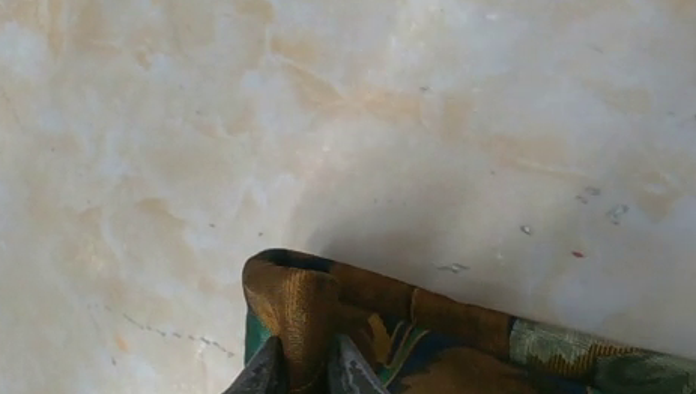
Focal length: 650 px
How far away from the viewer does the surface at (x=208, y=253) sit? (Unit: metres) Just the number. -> 0.196
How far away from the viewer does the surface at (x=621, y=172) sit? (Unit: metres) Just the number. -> 0.135
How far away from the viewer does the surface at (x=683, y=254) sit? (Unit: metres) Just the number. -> 0.130
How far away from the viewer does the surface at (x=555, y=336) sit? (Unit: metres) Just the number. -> 0.142
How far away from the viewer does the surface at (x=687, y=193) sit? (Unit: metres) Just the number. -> 0.129
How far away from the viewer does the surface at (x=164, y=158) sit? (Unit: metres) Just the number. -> 0.202
